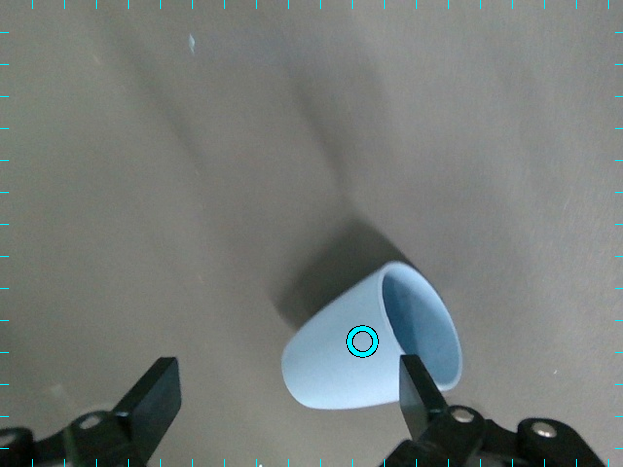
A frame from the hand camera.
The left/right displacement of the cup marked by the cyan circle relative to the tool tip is 1.4 inches right.
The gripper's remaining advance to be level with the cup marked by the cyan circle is 1.7 inches.
